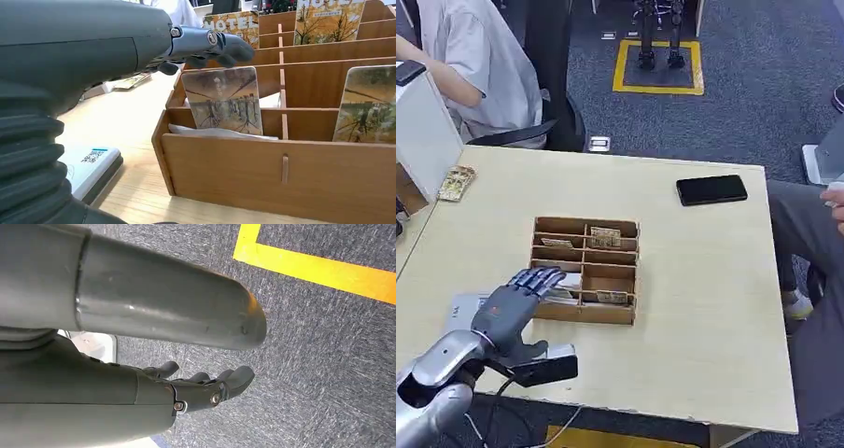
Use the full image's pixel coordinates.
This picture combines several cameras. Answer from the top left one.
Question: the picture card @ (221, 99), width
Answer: 0.052m

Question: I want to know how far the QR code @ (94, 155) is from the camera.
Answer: 0.225m

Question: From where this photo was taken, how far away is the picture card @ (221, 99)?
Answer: 0.149m

